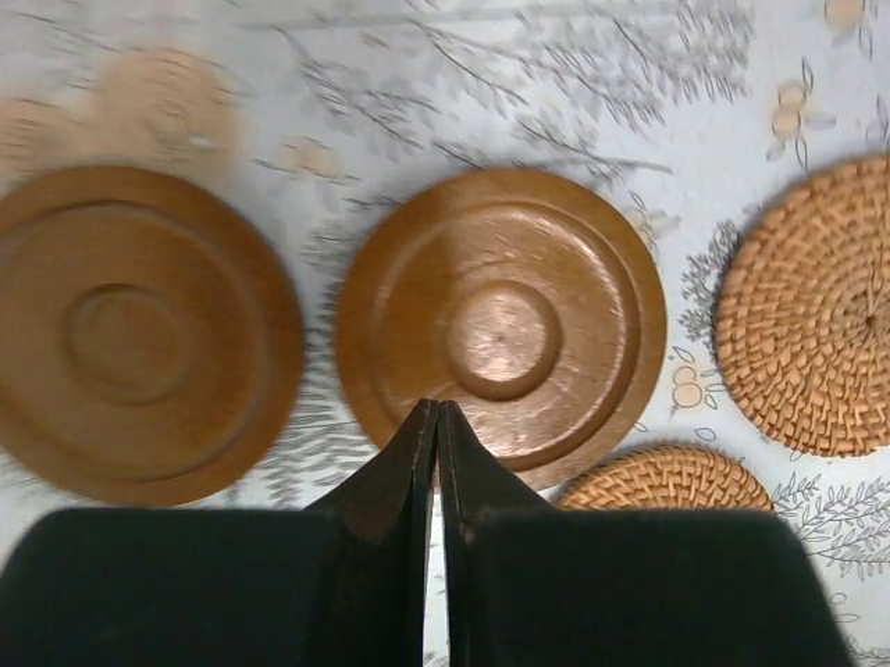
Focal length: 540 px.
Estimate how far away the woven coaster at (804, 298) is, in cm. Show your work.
Actual span ≈ 9.4 cm
Edge pixels: (803, 186), (803, 450)
Span in pixels = 450 − 186 = 264 px
Distance from the camera = focal length × actual span / span in pixels = 540 × 9.4 / 264 = 19.2 cm
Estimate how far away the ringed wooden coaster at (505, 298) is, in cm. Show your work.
Actual span ≈ 10.6 cm
Edge pixels: (347, 278), (660, 362)
Span in pixels = √((660 − 347)² + (362 − 278)²) = 324 px
Distance from the camera = focal length × actual span / span in pixels = 540 × 10.6 / 324 = 17.7 cm
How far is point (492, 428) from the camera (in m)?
0.183
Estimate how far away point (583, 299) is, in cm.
17.5
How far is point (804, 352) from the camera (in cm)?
18.7
